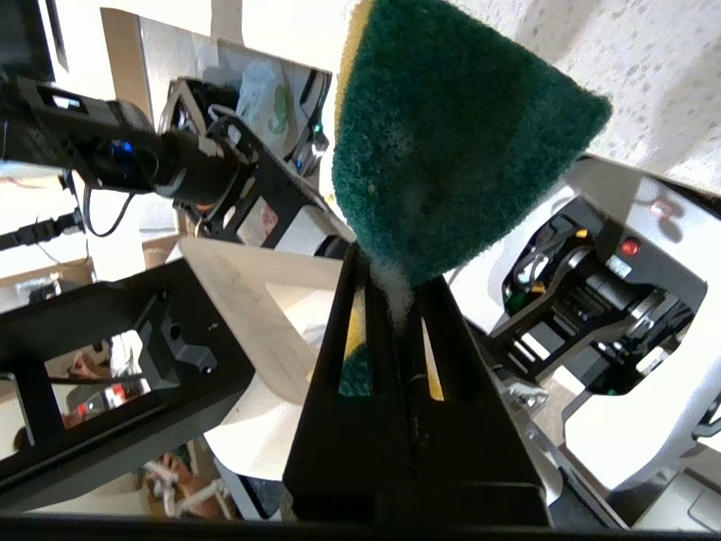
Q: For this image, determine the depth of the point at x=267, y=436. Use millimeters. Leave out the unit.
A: 247
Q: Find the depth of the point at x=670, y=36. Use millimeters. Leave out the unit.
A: 222
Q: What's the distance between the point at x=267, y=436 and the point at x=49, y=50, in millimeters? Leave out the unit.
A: 1357
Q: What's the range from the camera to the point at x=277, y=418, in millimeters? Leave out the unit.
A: 243
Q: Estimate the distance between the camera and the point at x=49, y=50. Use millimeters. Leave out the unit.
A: 1188
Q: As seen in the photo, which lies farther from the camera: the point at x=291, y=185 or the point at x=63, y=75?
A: point at x=63, y=75
